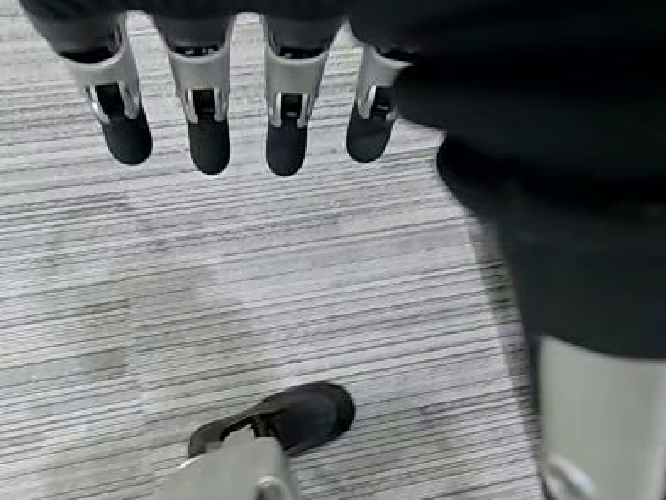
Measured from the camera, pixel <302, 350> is 24.0 inches away.
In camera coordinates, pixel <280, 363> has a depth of 23.7 inches.
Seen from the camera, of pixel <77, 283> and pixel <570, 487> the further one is pixel <77, 283>.
